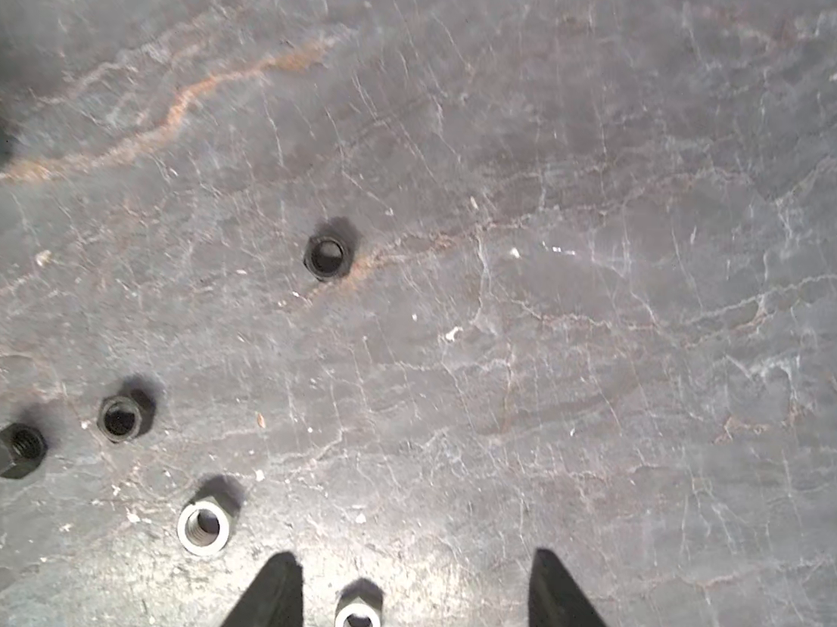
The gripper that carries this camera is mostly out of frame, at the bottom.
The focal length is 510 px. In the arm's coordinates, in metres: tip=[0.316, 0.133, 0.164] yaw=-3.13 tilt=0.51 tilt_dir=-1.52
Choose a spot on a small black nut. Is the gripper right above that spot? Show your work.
Small black nut: pixel (16, 448)
Where the gripper would land: (416, 425)
Error right in the image ≈ -0.181 m
Error up in the image ≈ -0.007 m
Image right, in the arm's axes = (cos(yaw), sin(yaw)) = (cos(-3.13), sin(-3.13)) = (-1.000, -0.012)
Image up, in the arm's axes = (-sin(yaw), cos(yaw)) = (0.012, -1.000)
Move = error right × image right + error up × image up = -0.181 × (-1.000, -0.012) + (-0.007) × (0.012, -1.000) = (0.181, 0.009) m
Target = tip + move = (0.316, 0.133) + (0.181, 0.009) = (0.497, 0.142) m
Length of the move = √(0.181² + 0.009²) = 0.181 m
Lined up (within 0.02 m)? 0.181 ≥ 0.02, so no
